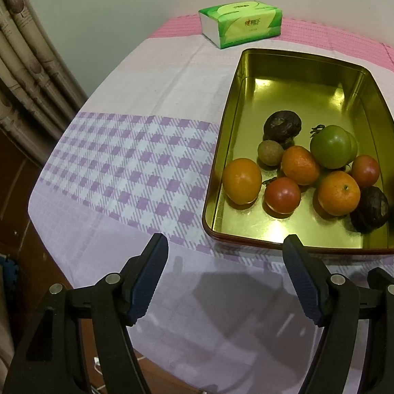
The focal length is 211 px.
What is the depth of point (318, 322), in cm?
6.0
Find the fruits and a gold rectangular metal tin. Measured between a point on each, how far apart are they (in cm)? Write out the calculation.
Fruits: pixel (305, 165), depth ≈ 16.8 cm
Gold rectangular metal tin: pixel (374, 87), depth ≈ 19.0 cm
Difference in the image plane ≈ 15.4 cm
Depth difference = 19.0 - 16.8 = 2.2 cm
Distance = sqrt(difference in the image plane^2 + depth difference^2) = sqrt(15.4^2 + 2.2^2) = 15.6 cm
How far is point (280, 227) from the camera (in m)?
0.176
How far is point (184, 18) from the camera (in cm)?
42.8
